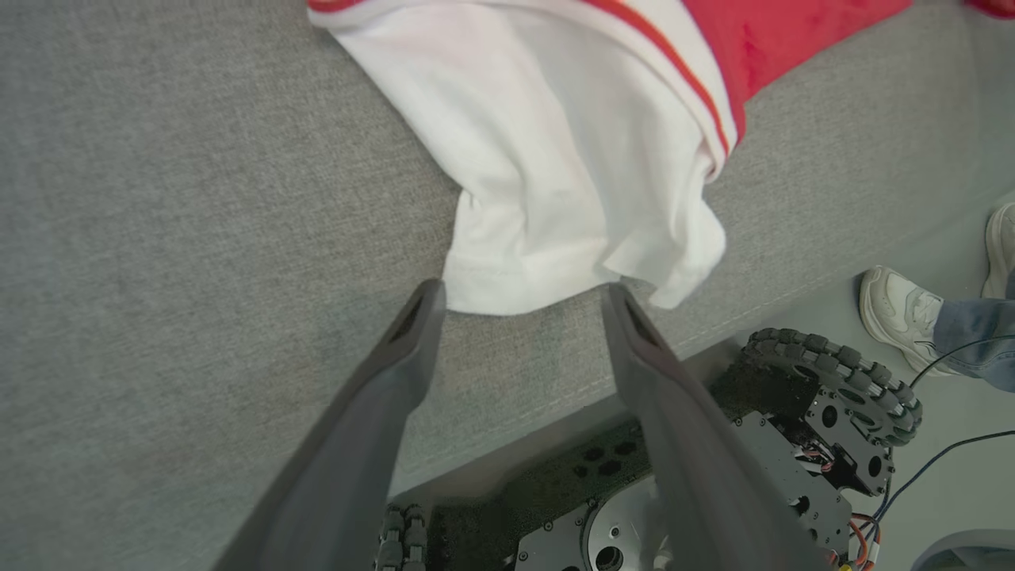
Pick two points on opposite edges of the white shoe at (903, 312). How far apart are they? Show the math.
Physical size ≈ 10.5 cm
Opposite edges: (881, 341), (922, 288)
Size in the image = √((922 − 881)² + (341 − 288)²) = 67 px
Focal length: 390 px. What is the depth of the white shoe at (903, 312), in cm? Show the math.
Depth = focal length × physical size ÷ size in the image = 390 × 10.5 ÷ 67 = 61.1 cm
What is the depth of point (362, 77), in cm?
11.1
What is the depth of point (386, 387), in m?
0.073
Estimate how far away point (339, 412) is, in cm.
6.7
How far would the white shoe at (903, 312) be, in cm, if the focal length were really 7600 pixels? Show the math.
Depth = focal length × physical size ÷ size in the image = 7600 × 10.5 ÷ 67 = 1191.0 cm
